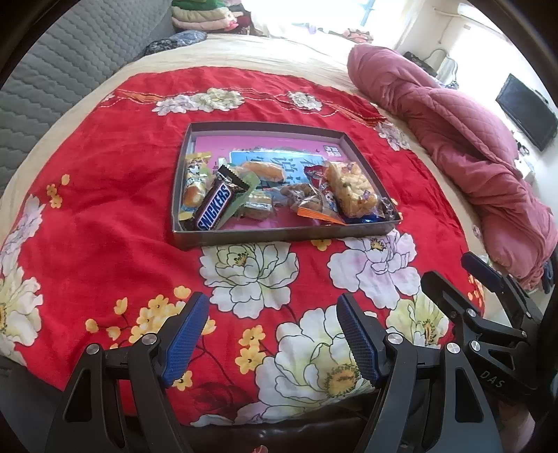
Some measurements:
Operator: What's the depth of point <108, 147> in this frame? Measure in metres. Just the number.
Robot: 0.265
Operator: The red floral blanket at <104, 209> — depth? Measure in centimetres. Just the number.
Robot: 22.7
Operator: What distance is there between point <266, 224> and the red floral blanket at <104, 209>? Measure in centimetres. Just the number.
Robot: 22.9
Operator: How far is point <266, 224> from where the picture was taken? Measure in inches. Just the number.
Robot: 10.3
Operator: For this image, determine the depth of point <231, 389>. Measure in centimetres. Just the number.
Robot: 15.5
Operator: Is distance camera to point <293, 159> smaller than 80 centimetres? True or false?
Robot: True
